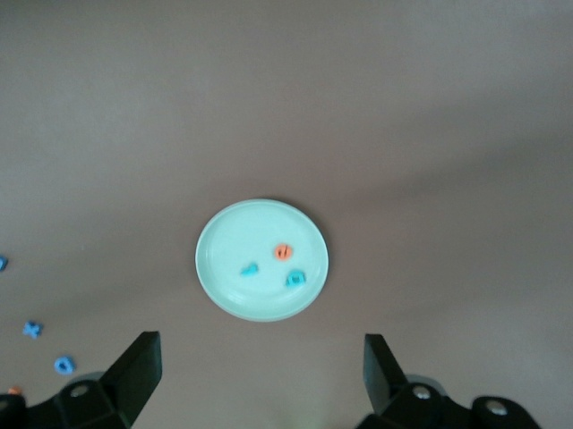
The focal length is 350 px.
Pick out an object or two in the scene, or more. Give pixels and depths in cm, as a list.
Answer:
- green plate (231, 240): 52.3 cm

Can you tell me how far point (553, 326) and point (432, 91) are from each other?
0.44 metres

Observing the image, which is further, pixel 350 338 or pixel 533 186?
pixel 350 338

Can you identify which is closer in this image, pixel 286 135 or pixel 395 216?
pixel 286 135

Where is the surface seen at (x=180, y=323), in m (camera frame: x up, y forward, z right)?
(-0.181, 0.583, -0.183)

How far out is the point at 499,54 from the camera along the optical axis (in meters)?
0.44

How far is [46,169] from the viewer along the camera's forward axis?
19.66 inches

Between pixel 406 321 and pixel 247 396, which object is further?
pixel 247 396

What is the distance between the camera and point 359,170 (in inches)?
19.32

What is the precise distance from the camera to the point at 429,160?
19.06 inches

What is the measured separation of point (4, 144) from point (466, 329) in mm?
764

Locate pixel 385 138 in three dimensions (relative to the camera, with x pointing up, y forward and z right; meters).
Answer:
(0.107, 0.475, 0.133)

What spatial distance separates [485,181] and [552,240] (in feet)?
0.49

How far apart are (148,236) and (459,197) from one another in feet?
1.54

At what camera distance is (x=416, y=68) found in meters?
0.45

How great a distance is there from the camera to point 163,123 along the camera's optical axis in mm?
475

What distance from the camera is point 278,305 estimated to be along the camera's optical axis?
553mm

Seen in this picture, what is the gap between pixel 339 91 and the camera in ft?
1.50
